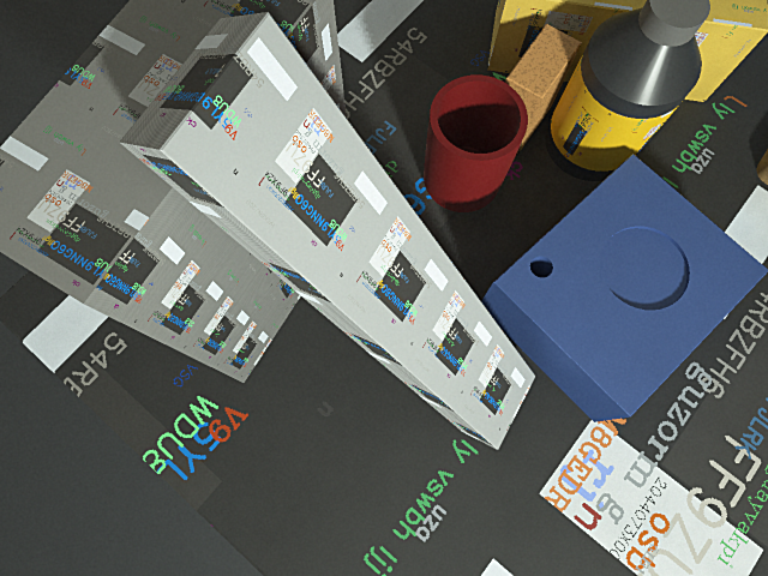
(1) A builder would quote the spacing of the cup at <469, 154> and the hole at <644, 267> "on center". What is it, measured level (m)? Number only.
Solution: 0.127
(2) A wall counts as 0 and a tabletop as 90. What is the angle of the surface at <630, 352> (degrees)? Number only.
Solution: 90
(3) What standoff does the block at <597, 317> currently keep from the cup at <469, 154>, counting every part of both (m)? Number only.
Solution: 0.046
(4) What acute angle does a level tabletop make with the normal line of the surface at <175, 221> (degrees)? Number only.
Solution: 0
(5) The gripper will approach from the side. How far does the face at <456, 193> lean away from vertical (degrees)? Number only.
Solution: 1
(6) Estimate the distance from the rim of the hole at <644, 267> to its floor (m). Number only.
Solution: 0.003
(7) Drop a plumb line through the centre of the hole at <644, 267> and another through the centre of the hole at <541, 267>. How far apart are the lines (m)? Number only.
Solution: 0.059
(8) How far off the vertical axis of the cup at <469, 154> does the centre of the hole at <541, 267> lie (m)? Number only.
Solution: 0.092
